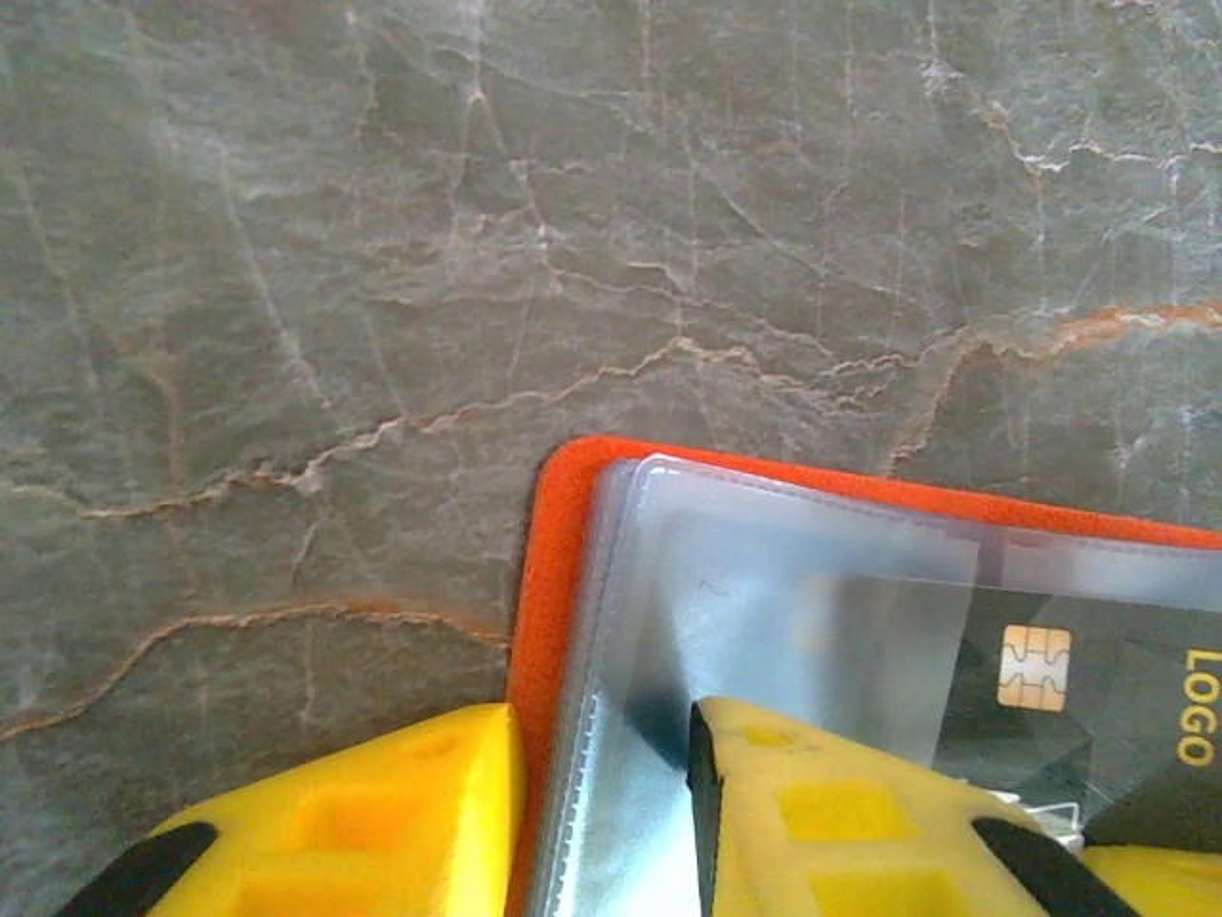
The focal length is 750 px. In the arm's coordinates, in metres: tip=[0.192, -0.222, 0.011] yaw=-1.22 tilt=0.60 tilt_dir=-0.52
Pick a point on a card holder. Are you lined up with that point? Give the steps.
Card holder: pixel (556, 572)
Spot straight below the gripper: (611, 738)
Offset right in the image ≈ -0.006 m
Offset up in the image ≈ 0.021 m
Image right, in the arm's axes = (cos(yaw), sin(yaw)) = (cos(-1.22), sin(-1.22)) = (0.344, -0.939)
Image up, in the arm's axes = (-sin(yaw), cos(yaw)) = (0.939, 0.344)
Move = offset right × image right + offset up × image up = -0.006 × (0.344, -0.939) + 0.021 × (0.939, 0.344) = (0.018, 0.013) m
New position = tip + move = (0.192, -0.222) + (0.018, 0.013) = (0.210, -0.209) m
Distance to move = √(0.018² + 0.013²) = 0.022 m
Lined up (within 0.02 m)? 0.022 ≥ 0.02, so no
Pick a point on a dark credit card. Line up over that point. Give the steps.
Dark credit card: pixel (1077, 700)
Spot straight below the gripper: (611, 738)
Offset right in the image ≈ 0.069 m
Offset up in the image ≈ -0.003 m
Image right, in the arm's axes = (cos(yaw), sin(yaw)) = (cos(-1.22), sin(-1.22)) = (0.344, -0.939)
Image up, in the arm's axes = (-sin(yaw), cos(yaw)) = (0.939, 0.344)
Move = offset right × image right + offset up × image up = 0.069 × (0.344, -0.939) + (-0.003) × (0.939, 0.344) = (0.021, -0.066) m
New position = tip + move = (0.192, -0.222) + (0.021, -0.066) = (0.213, -0.288) m
Distance to move = √(0.021² + (-0.066)²) = 0.069 m
Lined up already (within 0.02 m)? 0.069 ≥ 0.02, so no
